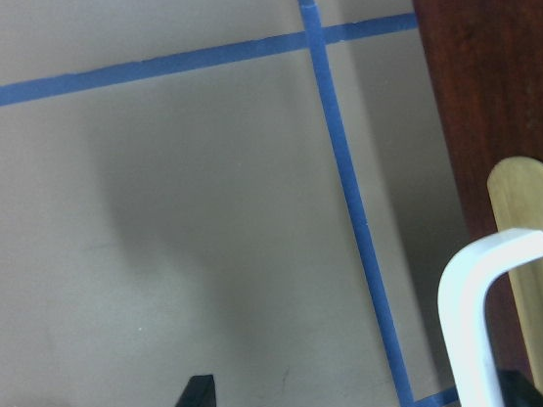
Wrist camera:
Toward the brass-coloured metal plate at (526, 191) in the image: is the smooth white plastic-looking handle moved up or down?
up

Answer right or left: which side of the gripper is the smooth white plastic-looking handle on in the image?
right

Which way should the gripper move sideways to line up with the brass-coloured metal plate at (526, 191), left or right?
right

